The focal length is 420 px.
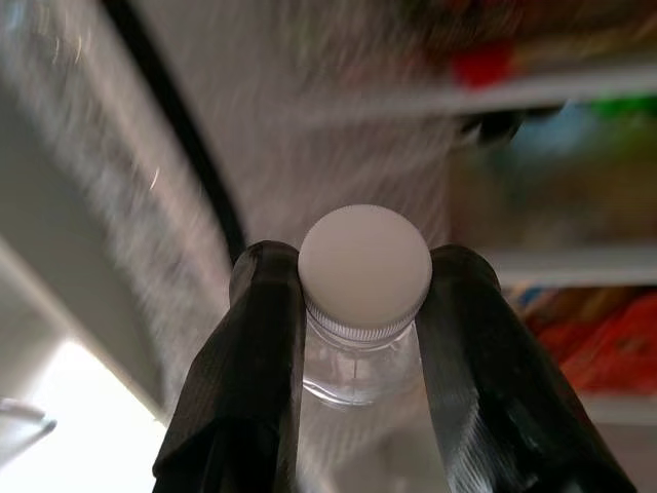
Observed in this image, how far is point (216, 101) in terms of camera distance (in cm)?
15.7

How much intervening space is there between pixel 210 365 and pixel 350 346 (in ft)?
0.12

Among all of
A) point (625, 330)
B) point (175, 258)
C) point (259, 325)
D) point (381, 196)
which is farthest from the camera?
point (625, 330)

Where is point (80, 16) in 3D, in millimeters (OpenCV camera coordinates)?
(-75, -69, 124)

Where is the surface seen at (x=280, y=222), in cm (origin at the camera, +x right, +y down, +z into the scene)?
(-2.3, -1.1, 19.1)

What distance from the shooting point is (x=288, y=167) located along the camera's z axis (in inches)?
7.54

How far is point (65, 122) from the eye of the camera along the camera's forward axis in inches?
5.94

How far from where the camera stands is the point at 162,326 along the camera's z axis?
0.23 m

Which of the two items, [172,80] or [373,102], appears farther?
[373,102]

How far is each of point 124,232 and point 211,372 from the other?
0.14m

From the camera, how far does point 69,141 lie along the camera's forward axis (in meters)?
0.16

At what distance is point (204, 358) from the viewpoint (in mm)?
65

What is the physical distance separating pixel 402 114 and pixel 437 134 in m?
0.02

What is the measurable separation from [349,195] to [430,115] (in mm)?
65

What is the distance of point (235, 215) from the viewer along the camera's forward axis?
17.2cm

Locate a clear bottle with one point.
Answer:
(361, 298)

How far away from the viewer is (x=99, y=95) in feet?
0.46

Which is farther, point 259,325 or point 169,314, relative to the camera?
point 169,314
